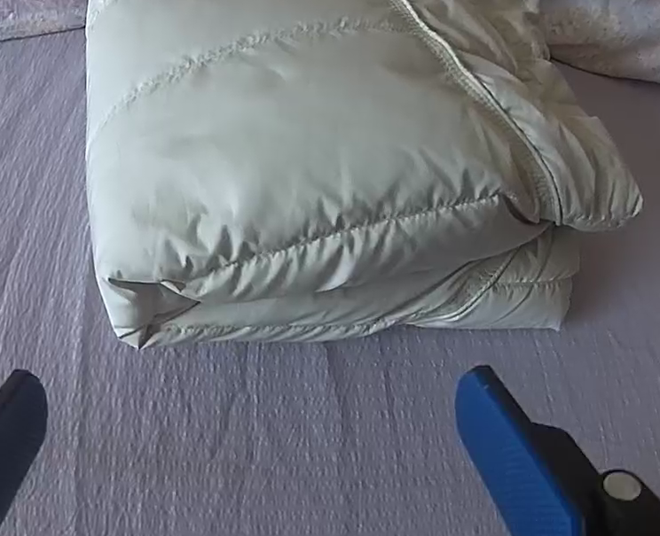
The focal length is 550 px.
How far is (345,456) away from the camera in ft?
0.833

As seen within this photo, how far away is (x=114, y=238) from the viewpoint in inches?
7.79

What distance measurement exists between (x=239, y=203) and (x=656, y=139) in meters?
0.515

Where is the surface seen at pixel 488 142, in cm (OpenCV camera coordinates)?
(6.7, -5.1, 21.7)

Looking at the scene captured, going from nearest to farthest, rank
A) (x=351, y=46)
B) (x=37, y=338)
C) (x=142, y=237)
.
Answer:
(x=142, y=237), (x=351, y=46), (x=37, y=338)

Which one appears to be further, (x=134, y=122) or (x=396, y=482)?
(x=396, y=482)

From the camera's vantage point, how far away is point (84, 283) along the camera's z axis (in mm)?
267

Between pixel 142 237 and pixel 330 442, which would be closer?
pixel 142 237

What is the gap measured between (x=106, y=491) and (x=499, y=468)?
0.609 ft

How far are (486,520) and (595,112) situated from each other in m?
0.421

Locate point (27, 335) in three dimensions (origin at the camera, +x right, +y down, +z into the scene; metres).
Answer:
(-0.150, 0.036, 0.242)

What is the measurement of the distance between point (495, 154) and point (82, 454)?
22.4cm

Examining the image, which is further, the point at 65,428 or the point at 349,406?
the point at 349,406

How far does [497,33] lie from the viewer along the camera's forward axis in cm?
27.5

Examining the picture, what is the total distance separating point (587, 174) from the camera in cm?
24.8

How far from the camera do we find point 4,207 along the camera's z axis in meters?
0.277

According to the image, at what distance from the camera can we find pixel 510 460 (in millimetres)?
95

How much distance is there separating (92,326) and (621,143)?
49.2cm

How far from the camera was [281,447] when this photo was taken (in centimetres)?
24.8

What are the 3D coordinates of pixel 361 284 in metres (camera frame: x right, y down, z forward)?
(0.014, 0.007, 0.241)

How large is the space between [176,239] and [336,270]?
6.2 cm

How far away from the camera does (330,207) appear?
0.198 meters

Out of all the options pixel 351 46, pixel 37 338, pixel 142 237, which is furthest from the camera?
pixel 37 338
